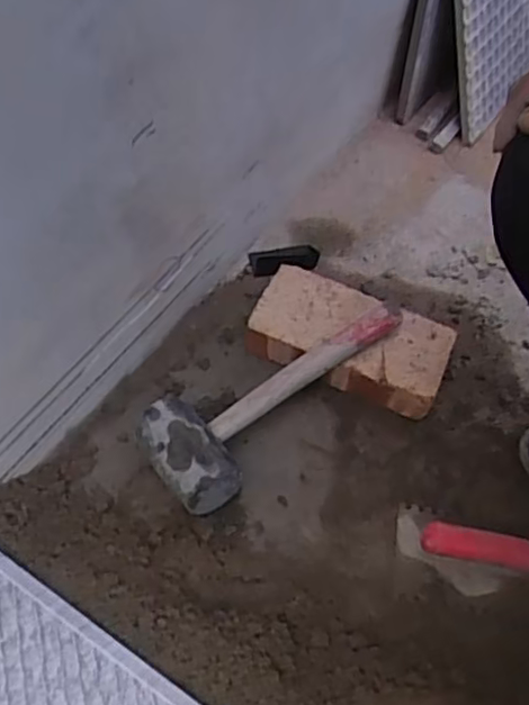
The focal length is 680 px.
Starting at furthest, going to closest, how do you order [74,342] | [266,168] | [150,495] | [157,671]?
[266,168], [150,495], [74,342], [157,671]

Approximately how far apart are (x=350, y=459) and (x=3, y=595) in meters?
0.390

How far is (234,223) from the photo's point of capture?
861 mm

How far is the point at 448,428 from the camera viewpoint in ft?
2.702

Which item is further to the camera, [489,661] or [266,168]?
[266,168]

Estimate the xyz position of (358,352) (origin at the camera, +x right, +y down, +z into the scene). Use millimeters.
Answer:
(110, 0, 792)

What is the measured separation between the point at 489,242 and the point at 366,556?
1.593 ft

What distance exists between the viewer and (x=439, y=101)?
1.122 metres

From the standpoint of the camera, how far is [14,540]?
0.666 m

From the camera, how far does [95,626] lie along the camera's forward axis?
621 millimetres

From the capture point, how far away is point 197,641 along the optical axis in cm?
62.3

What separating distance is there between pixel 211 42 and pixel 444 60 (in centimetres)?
59.9

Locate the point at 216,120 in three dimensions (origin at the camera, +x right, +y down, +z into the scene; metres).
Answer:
(-0.047, -0.232, 0.692)

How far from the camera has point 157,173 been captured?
0.648m

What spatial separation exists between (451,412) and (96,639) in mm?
478

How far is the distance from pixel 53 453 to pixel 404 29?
757 millimetres

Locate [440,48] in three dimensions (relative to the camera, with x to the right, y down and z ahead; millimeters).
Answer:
(274, -472, 1065)

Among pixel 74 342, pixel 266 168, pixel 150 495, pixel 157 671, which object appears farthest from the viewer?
pixel 266 168

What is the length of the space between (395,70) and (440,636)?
80.1 centimetres

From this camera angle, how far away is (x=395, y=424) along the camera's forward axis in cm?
82.3

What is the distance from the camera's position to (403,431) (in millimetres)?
818

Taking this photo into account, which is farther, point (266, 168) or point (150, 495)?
point (266, 168)

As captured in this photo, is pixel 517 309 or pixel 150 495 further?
pixel 517 309
